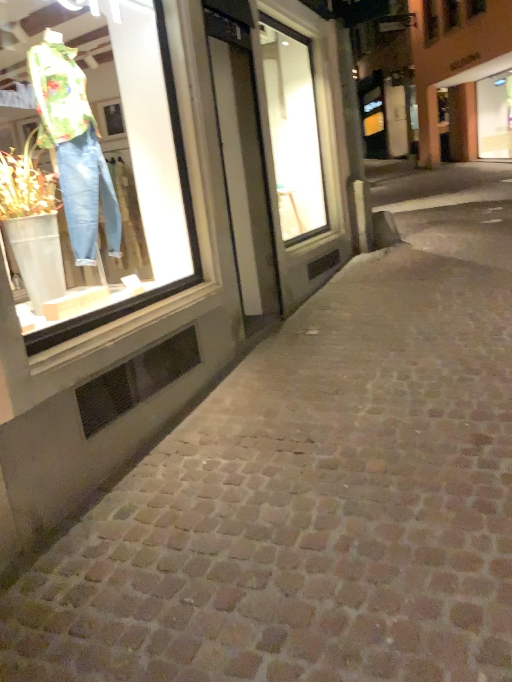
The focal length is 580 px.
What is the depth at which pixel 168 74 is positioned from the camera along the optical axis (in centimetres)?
359

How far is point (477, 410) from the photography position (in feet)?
9.28

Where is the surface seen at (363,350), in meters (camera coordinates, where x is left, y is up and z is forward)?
(-0.71, -0.06, 3.78)

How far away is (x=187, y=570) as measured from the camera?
2026mm

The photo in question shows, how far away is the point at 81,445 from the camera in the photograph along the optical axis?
8.43 feet

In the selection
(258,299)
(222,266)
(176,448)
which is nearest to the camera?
(176,448)

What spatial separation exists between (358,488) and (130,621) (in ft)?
3.27

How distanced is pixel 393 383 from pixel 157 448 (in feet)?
4.44

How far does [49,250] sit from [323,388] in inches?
68.4

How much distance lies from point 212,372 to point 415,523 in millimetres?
1905

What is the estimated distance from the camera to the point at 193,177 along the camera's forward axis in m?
3.70

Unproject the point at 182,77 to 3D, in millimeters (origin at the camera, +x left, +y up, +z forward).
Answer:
(455, 1631, 3541)

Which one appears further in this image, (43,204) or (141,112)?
(141,112)

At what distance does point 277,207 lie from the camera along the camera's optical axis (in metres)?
4.89

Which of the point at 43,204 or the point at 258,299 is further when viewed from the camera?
the point at 258,299

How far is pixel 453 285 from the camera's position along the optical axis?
4.94 metres

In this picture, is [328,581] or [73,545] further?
[73,545]

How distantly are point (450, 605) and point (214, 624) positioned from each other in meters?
0.71

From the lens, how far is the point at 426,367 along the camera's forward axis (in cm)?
341

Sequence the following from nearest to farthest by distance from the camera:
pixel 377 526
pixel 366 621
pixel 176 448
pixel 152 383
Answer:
pixel 366 621 < pixel 377 526 < pixel 176 448 < pixel 152 383

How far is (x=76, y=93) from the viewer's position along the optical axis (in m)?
3.41

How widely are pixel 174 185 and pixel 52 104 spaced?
86 cm

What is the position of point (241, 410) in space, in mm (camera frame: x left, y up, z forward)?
(78, -386, 3209)
